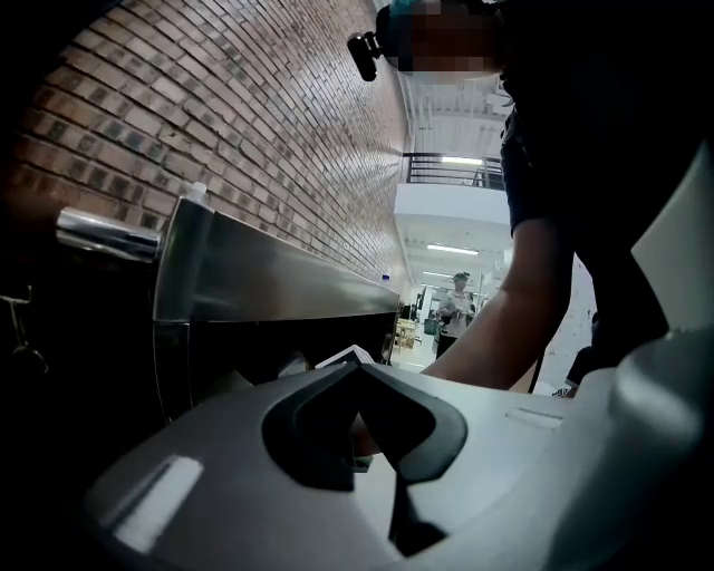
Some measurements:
- the surface at <298, 210> ↔ the surface at <209, 191> distance (cm): 43.1
- the surface at <209, 191> depth (from camera) (cm): 38.2
- lens-to-surface at <341, 139> distance (cm): 96.6
- distance the surface at <446, 213> to the surface at <301, 223> (cm): 239.7
- farther from lens, the surface at <298, 210> or the surface at <364, 171>: surface at <364, 171>
